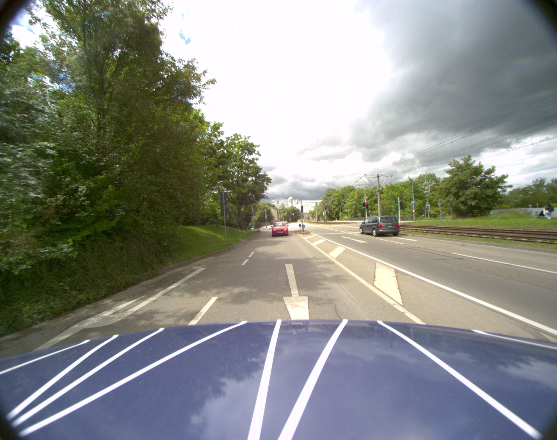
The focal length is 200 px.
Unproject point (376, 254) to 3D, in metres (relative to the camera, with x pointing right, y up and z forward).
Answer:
(4.26, -1.41, 8.59)

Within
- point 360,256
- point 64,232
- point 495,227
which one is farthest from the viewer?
point 495,227

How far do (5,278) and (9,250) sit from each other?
1.56ft

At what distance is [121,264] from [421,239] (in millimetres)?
15876

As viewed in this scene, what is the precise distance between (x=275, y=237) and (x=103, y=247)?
15334 mm

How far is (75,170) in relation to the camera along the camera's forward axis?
5.38 m

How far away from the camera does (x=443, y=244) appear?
10.9 m

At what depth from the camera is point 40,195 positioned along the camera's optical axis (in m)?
4.40

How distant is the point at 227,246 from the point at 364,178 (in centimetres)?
2370

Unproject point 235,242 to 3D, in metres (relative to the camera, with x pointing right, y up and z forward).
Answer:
(-3.31, -1.53, 14.70)

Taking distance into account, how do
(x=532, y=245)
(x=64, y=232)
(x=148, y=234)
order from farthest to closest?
(x=532, y=245), (x=148, y=234), (x=64, y=232)

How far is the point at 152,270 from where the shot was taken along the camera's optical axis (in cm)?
637

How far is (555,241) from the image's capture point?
31.0 ft

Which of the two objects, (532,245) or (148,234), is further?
(532,245)

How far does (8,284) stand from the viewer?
325 cm

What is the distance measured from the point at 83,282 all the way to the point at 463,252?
1289cm

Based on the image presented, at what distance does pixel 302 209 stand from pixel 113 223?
19.4 metres

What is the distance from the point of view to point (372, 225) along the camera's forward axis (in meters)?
15.8

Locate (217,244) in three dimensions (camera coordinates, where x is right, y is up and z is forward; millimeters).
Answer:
(-4331, -1575, 13676)

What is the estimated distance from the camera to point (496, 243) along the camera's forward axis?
364 inches

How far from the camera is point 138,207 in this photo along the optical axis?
7.22 meters

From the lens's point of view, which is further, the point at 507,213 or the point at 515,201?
the point at 515,201
